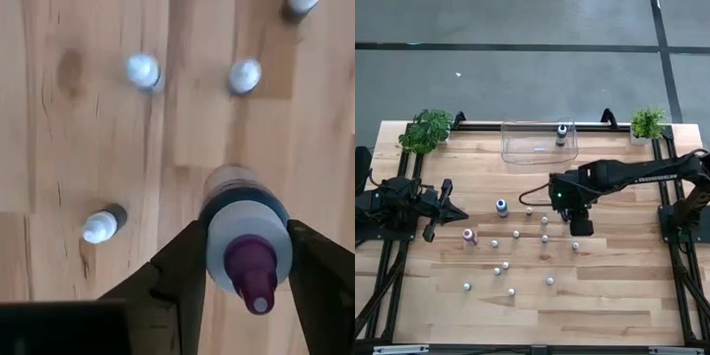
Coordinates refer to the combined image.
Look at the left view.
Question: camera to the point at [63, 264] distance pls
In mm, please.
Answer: 247 millimetres

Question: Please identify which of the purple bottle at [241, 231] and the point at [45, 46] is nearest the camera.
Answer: the purple bottle at [241, 231]

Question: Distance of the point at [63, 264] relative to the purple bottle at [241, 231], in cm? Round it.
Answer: 19 centimetres

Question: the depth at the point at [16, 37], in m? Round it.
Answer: 0.23 metres

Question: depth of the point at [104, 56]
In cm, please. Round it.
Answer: 23 centimetres

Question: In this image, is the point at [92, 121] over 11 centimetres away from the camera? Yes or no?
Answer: yes

